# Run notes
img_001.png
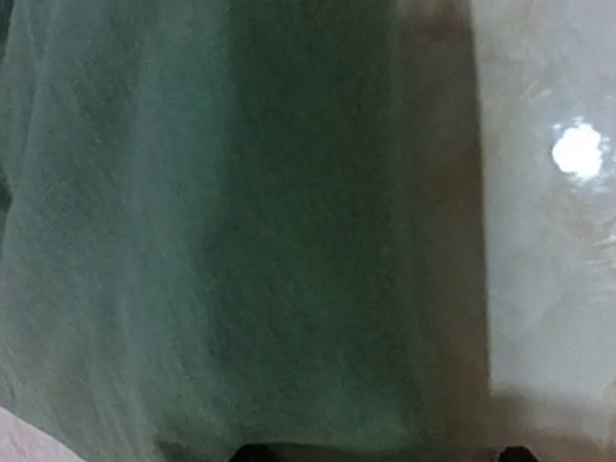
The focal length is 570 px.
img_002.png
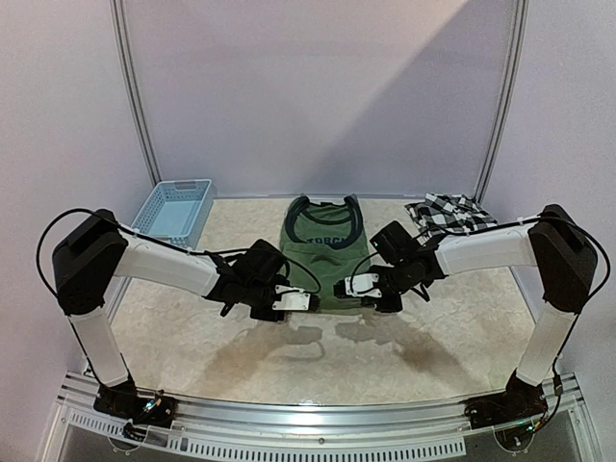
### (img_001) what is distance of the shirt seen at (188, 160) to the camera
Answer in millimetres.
I'd say 84 mm.

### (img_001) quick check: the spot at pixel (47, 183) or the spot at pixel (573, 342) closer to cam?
That would be the spot at pixel (573, 342).

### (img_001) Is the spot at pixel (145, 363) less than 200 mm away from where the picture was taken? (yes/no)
Yes.

